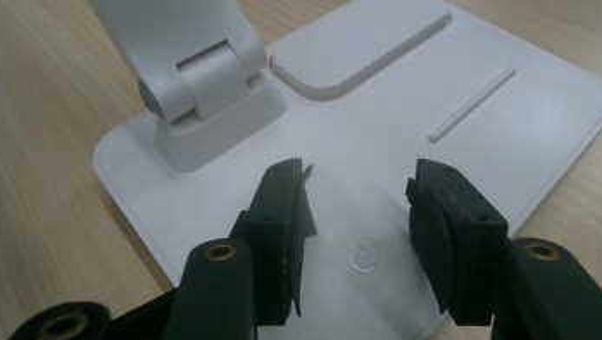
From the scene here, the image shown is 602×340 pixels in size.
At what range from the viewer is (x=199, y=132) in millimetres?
122

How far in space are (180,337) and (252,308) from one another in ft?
0.035

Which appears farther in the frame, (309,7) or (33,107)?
(309,7)

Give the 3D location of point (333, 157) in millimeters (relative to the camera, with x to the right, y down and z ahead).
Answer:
(11, -4, 126)

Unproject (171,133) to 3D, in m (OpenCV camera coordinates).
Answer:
(-0.040, -0.011, 0.120)

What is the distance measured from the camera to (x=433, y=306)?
0.096 meters

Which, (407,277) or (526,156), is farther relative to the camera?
(526,156)

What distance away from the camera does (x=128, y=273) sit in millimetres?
125

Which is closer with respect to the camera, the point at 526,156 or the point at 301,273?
the point at 301,273

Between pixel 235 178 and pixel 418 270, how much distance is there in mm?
63

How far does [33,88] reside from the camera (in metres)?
0.188

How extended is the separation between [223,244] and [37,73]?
0.603 ft

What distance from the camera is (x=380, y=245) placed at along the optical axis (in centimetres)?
10.7

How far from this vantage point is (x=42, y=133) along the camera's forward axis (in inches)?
6.60

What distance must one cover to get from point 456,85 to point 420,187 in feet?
0.248

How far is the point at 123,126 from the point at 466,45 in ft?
0.467

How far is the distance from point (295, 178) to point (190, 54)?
0.053m

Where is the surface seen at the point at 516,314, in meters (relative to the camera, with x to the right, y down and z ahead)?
(0.036, 0.024, 0.060)

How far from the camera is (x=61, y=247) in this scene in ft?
0.435

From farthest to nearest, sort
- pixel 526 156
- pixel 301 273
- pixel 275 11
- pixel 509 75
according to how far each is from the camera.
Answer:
pixel 275 11 > pixel 509 75 > pixel 526 156 > pixel 301 273

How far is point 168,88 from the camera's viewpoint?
0.110m

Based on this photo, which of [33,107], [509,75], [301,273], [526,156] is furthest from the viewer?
[33,107]

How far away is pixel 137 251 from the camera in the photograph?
129 mm
